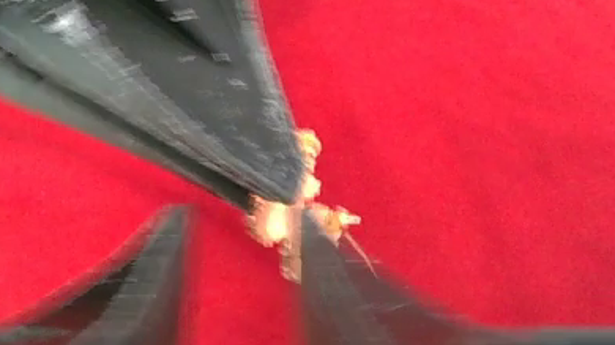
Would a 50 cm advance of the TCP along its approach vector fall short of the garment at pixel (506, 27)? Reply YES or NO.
NO.
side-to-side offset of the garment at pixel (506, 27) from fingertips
Right 14.8 cm.
